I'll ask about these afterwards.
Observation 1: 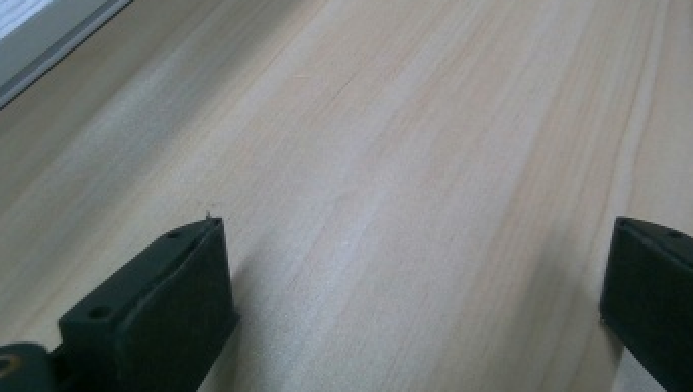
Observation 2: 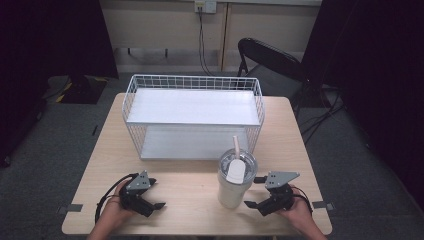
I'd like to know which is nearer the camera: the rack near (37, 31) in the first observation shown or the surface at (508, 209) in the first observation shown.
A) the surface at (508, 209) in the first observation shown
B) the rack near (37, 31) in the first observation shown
A
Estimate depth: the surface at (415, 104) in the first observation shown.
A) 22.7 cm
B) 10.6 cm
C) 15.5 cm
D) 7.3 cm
C
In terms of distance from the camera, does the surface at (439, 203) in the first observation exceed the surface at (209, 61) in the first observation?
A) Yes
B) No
B
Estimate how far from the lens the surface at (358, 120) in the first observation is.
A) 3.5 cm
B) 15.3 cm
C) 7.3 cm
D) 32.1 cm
B
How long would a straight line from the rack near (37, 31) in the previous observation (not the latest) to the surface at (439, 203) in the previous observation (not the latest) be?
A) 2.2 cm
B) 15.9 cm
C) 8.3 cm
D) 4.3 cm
B
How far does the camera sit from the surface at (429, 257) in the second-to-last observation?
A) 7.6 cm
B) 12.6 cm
B
